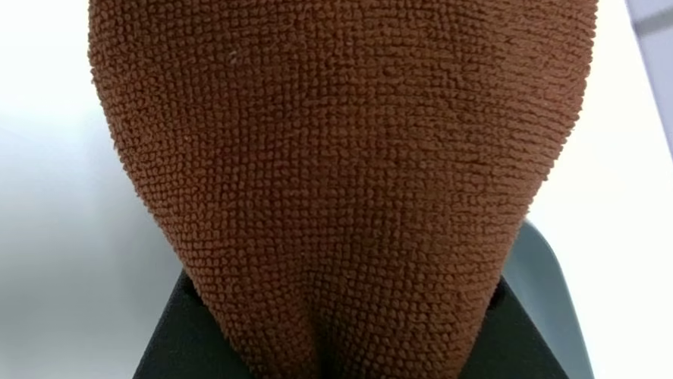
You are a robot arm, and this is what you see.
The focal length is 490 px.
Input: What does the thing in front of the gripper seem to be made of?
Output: It seems to be made of soft, looped fabric like terry cloth or microfibre.
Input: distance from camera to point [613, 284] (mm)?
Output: 277
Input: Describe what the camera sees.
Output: A brown textured cloth fills most of the view, narrowing toward the bottom, where dark gripper fingers show on either side. Behind it is a bright, pale, blurry surface, with part of a grey-blue rounded shape at the lower right. A greyish strip shows in the upper right corner.
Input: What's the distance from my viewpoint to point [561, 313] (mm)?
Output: 243
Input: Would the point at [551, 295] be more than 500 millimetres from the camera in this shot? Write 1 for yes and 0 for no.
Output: 0
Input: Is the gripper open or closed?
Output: It looks closed on something, though the tips of its fingers are hidden.
